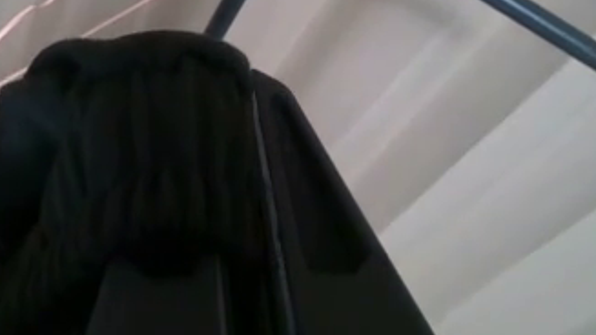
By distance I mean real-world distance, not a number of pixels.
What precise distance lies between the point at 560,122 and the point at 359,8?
0.975 ft

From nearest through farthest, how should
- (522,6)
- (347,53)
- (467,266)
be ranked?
1. (522,6)
2. (347,53)
3. (467,266)

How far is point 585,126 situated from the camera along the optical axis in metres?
0.841

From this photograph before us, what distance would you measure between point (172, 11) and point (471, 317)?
735mm

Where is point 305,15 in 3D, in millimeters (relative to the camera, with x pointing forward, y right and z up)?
(823, 8, 210)

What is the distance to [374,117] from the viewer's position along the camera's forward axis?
2.924ft

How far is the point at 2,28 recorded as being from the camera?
88.6 cm

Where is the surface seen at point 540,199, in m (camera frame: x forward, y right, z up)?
(0.934, 0.336, -0.042)

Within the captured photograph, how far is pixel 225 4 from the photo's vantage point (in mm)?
524

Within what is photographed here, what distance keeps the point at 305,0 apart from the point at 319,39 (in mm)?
64

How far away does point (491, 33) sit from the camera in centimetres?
78.7

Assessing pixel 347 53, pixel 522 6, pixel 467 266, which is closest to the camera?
pixel 522 6

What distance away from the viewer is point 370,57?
0.832 meters

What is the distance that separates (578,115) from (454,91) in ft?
0.487

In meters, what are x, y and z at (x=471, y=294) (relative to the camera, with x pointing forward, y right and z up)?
(1.091, 0.280, -0.208)

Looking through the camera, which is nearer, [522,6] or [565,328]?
[522,6]

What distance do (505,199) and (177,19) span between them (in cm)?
54.5

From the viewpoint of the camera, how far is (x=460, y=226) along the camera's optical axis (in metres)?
0.994

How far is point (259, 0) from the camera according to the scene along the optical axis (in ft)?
2.583

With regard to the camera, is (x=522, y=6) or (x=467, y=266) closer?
(x=522, y=6)

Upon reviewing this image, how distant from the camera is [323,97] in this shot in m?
0.889

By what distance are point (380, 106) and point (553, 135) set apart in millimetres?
221
